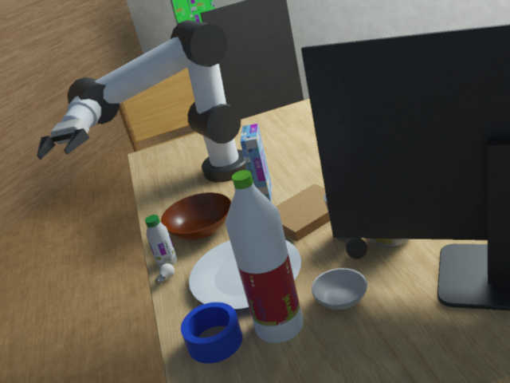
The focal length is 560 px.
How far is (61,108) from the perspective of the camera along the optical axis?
3.694 meters

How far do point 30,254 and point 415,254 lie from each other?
253.5 centimetres

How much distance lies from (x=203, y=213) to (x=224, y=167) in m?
0.187

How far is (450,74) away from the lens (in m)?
0.820

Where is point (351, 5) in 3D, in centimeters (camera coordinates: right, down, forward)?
(59.5, -114.3, 342.4)

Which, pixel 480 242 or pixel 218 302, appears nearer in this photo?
pixel 218 302

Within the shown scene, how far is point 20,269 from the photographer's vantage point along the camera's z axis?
2.972 m

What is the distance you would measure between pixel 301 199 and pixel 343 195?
0.311m

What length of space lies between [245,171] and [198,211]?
53.8cm

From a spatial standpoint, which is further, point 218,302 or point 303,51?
point 218,302

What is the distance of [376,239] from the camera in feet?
3.679

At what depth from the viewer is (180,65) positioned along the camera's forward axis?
1384 millimetres

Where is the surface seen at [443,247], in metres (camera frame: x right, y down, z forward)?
(0.362, 0.108, 1.072)

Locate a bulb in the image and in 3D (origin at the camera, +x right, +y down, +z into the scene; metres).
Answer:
(165,274), at (-0.188, 0.173, 1.166)

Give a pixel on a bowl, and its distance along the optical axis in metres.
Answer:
[197,215], 1.368 metres

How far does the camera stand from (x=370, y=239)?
3.797 feet

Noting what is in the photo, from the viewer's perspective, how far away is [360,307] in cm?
99.5

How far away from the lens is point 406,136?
35.16 inches

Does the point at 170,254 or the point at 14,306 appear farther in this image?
the point at 14,306
